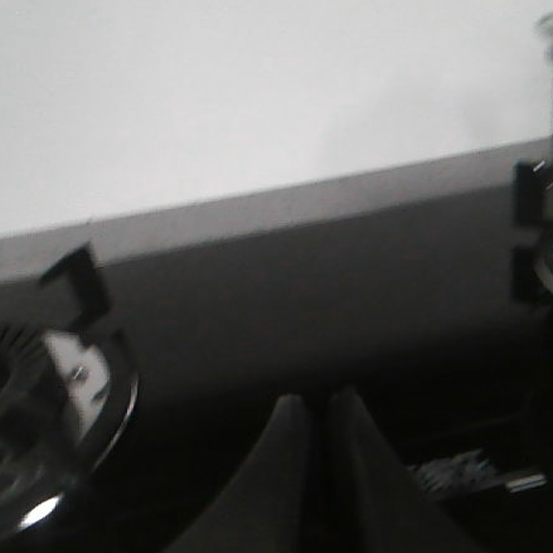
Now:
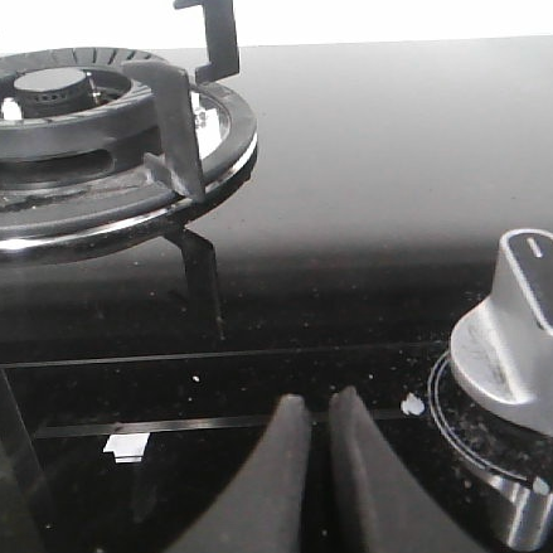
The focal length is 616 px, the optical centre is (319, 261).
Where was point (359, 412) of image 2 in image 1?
on the gripper
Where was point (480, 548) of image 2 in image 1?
on the gripper
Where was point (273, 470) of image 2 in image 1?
on the gripper
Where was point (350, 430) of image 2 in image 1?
on the gripper
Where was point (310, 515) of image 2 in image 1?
on the gripper
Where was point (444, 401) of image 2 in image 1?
out of view
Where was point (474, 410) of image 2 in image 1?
out of view
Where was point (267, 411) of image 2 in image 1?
out of view
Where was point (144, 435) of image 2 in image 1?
out of view
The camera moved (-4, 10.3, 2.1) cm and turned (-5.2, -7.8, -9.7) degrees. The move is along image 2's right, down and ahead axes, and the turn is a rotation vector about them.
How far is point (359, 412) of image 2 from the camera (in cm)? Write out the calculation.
Match in image 1: it moves with the camera, so can't triangulate
Depth by eye: about 9.2 cm
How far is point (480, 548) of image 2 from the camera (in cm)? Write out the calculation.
Match in image 1: it moves with the camera, so can't triangulate
Depth by eye: about 6.0 cm
